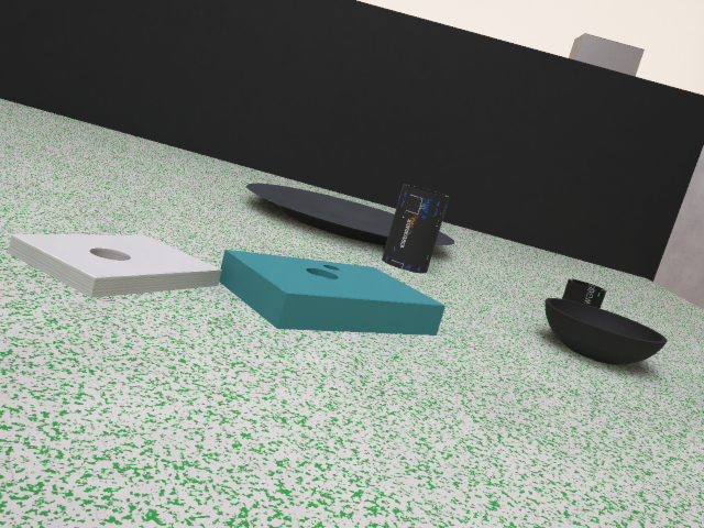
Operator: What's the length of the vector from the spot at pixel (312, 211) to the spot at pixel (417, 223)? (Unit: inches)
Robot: 8.8
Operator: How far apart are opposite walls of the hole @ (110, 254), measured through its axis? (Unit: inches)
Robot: 0.8
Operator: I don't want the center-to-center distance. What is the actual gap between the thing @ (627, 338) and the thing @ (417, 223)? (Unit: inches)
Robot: 5.4
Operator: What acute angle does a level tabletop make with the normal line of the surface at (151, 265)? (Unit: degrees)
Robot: 90
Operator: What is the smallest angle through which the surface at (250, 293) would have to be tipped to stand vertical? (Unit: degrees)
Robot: 0
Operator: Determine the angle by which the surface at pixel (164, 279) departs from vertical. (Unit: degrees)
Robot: 0
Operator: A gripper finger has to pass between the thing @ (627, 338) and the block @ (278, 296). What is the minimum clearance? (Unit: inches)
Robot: 3.9
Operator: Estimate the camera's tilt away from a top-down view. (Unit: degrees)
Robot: 79
